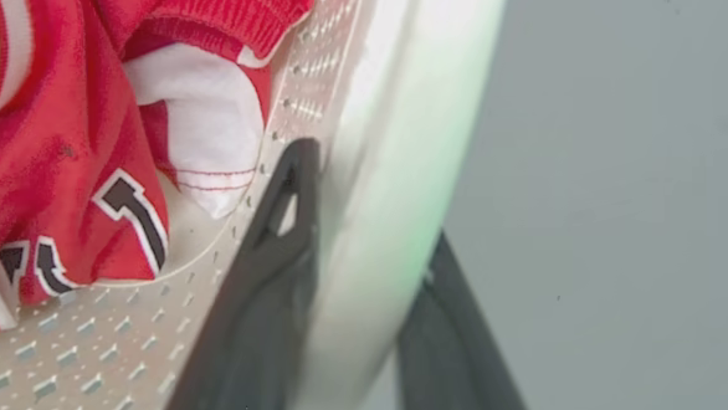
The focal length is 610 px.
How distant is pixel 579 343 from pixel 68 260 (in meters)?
0.326

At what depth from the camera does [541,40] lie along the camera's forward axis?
420mm

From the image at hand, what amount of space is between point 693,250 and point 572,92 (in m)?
0.138

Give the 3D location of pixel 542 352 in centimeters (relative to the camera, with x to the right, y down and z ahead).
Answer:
(11.2, 9.2, 40.8)

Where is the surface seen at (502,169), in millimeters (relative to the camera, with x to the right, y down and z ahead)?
(93, -24, 420)

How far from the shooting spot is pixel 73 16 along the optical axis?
0.168 metres

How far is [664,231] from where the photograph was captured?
439 millimetres

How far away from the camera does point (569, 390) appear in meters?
0.392

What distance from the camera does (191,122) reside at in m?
0.217

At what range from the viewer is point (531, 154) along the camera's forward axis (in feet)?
1.390

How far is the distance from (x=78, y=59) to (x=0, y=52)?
2.1cm

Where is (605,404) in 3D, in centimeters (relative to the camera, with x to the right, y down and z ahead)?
(14.4, 11.8, 39.1)

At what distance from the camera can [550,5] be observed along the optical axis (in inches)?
16.49

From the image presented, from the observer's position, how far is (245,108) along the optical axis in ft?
0.712

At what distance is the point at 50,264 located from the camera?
0.185m

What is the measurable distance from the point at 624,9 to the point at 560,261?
0.182 meters

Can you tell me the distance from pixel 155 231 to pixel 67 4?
3.09 inches
